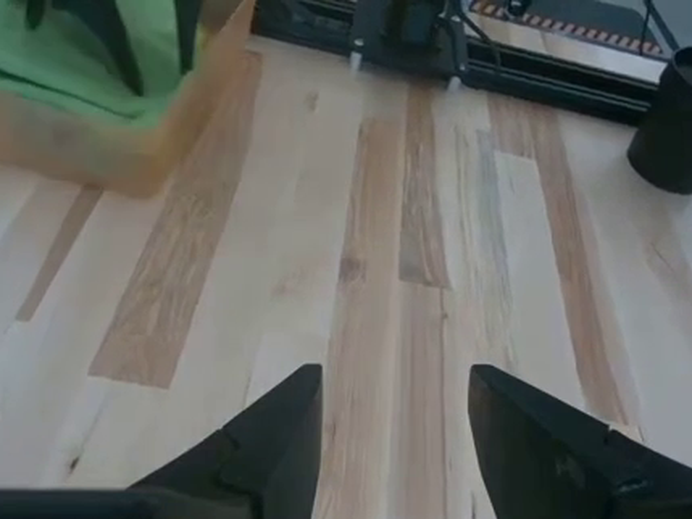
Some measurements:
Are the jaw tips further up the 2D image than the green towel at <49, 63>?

no

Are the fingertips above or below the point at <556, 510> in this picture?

above

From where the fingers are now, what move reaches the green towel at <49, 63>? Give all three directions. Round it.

20 cm left; 8 cm up; 26 cm forward

